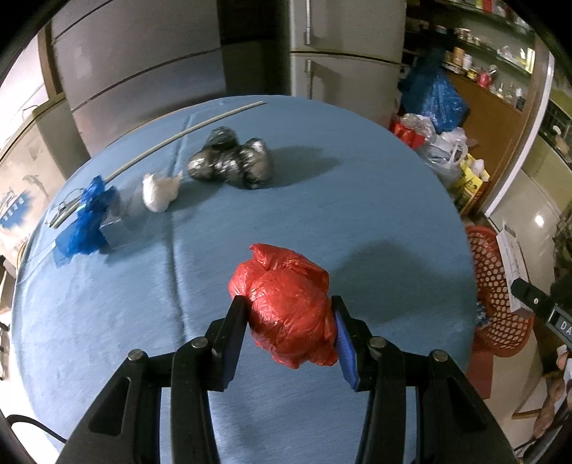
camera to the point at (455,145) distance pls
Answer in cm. 82.7 cm
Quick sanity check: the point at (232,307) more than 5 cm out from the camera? yes
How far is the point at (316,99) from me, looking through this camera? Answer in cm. 69.4 cm
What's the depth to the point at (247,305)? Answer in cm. 10.7 cm
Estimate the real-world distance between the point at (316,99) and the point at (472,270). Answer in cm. 77.8 cm
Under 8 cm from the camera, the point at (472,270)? no
